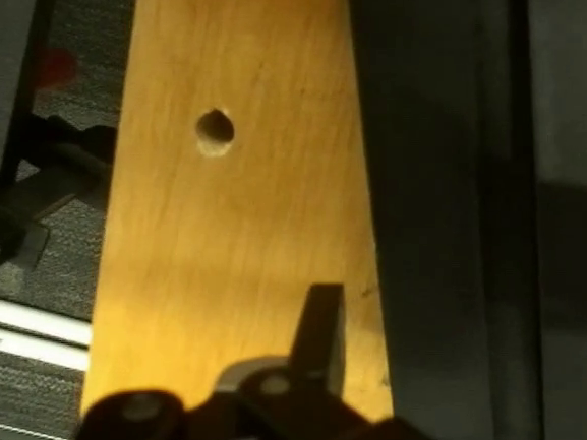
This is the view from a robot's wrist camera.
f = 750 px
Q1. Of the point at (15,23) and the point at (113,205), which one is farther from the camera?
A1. The point at (15,23) lies farther out.

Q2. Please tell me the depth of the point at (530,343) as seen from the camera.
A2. It's about 18.3 cm away.

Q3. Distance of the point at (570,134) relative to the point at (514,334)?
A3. Around 5.4 cm, point to point.

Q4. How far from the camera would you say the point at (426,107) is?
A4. Approximately 16.2 cm.

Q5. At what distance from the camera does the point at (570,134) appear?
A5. Estimated at 15.9 cm.

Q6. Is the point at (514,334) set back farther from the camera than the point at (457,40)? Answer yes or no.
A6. Yes

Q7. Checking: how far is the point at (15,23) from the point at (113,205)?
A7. ~11.2 cm

